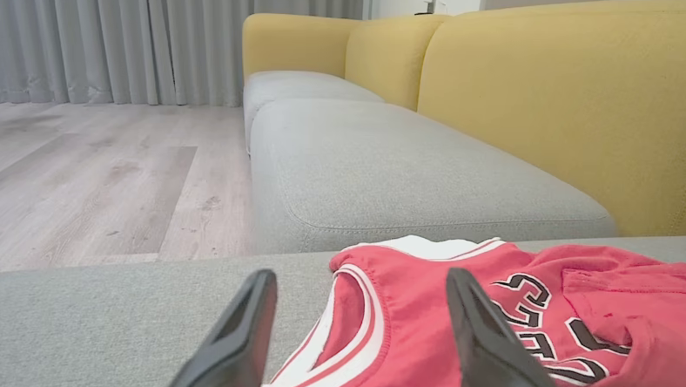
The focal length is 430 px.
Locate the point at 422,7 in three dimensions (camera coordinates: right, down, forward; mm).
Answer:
(431, -989, 2398)

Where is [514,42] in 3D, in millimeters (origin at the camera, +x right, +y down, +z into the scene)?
(422, -367, 1071)

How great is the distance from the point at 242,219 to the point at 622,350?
4.233ft

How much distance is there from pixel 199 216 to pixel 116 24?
2.539m

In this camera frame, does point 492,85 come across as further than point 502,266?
Yes

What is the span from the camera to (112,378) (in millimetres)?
230

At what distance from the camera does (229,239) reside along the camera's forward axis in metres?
1.266

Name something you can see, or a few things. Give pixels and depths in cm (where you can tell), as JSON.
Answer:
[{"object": "garment", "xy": [675, 329]}, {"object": "yellow backrest", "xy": [631, 112], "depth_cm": 71.8}]

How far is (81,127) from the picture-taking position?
259.0cm

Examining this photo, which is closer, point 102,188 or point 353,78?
point 102,188

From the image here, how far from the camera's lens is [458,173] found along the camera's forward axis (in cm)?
71.3

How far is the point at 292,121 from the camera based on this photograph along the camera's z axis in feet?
3.671

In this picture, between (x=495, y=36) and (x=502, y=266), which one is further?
(x=495, y=36)

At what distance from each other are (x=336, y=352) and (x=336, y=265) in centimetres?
12.0

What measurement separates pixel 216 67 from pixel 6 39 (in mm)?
1421

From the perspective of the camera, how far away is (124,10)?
3250 millimetres

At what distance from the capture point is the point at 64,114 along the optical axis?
2.900 metres

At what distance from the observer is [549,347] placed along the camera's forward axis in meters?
0.249
